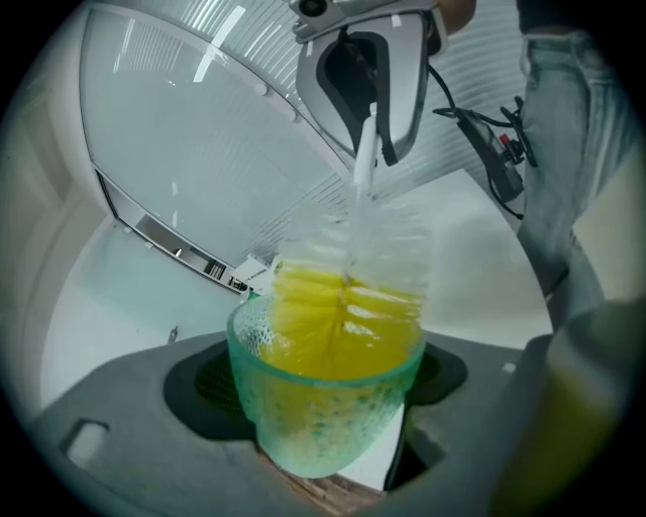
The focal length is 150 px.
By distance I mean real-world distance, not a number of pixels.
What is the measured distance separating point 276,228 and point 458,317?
69.4 centimetres

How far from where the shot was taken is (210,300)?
1.66 meters

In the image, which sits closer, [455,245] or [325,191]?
[455,245]

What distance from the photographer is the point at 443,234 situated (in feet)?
0.81

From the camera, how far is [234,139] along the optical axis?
366 mm

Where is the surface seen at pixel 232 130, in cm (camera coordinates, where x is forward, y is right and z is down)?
(34.2, -26.7, -36.6)

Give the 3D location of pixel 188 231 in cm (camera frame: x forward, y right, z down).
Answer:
(81.5, -88.6, -14.3)

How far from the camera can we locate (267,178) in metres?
0.47

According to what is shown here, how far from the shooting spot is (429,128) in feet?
0.90

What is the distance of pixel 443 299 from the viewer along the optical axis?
0.20 metres

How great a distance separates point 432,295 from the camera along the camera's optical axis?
0.22m

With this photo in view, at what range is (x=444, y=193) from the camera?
27.9cm

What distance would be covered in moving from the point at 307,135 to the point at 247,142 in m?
0.19

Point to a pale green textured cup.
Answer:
[324, 399]

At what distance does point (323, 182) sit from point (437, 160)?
351 mm

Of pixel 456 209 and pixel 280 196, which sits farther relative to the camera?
pixel 280 196

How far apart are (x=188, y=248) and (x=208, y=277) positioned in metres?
5.29

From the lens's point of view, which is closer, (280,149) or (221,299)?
(280,149)
